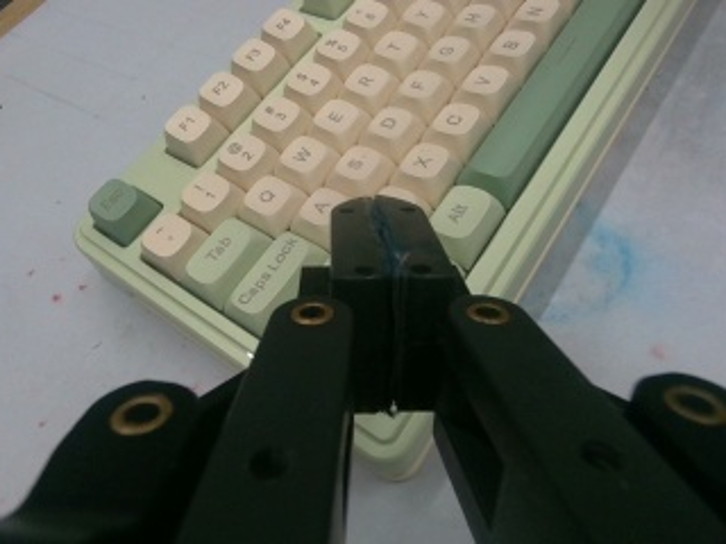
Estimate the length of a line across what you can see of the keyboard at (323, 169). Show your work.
Physical span ~ 20.2 cm
Edge pixels: (75, 231), (639, 92)
Span in the image = sqrt((639 - 75)**2 + (231 - 92)**2) = 581 px
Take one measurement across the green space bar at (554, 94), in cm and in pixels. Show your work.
Physical span ~ 1.7 cm
Edge pixels: (528, 78), (574, 107)
Span in the image = sqrt((574 - 528)**2 + (107 - 78)**2) = 54 px
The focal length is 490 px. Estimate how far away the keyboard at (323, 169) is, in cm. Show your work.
Depth = focal length * physical span / span in the image = 490 * 20.2 / 581 = 17.0 cm
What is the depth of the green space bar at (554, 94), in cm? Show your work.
Depth = focal length * physical span / span in the image = 490 * 1.7 / 54 = 15.4 cm
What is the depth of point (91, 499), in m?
0.05
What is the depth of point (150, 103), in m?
0.26
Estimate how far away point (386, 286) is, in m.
0.09
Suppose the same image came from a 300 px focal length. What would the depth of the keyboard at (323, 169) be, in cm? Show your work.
Depth = focal length * physical span / span in the image = 300 * 20.2 / 581 = 10.4 cm
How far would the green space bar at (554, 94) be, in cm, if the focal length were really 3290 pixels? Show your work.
Depth = focal length * physical span / span in the image = 3290 * 1.7 / 54 = 103.6 cm
